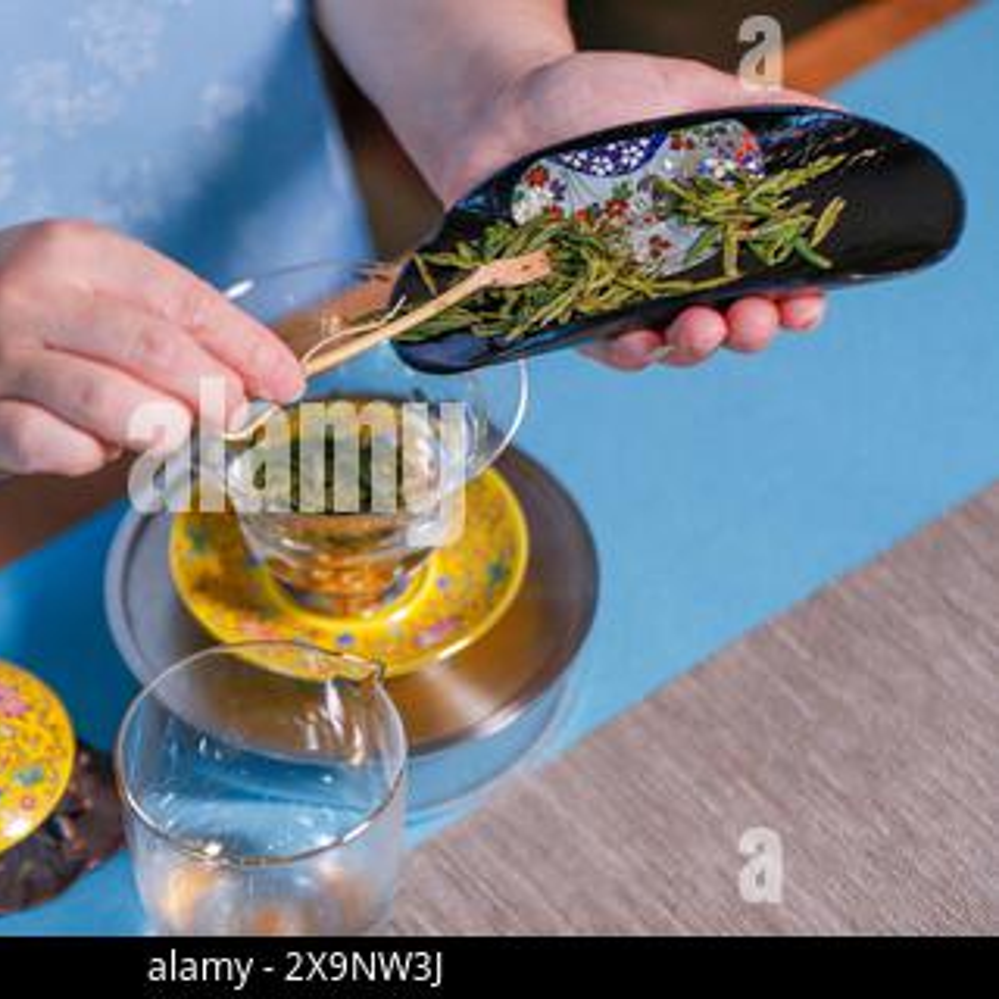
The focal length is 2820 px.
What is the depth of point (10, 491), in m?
0.939
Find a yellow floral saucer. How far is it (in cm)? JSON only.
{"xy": [385, 632], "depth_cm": 86.0}
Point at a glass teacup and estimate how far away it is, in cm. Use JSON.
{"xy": [360, 451], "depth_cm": 87.3}
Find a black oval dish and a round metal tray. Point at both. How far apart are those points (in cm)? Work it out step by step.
Black oval dish: pixel (788, 138), depth ≈ 87.8 cm
Round metal tray: pixel (444, 694), depth ≈ 85.1 cm
Gap in the image plane ≈ 20.2 cm
Depth gap = 87.8 - 85.1 = 2.7 cm
Straight-line distance = √(gap in the image plane² + depth gap²) = √(20.2² + 2.7²) = 20.4 cm
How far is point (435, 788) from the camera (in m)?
0.847
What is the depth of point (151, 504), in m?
0.905
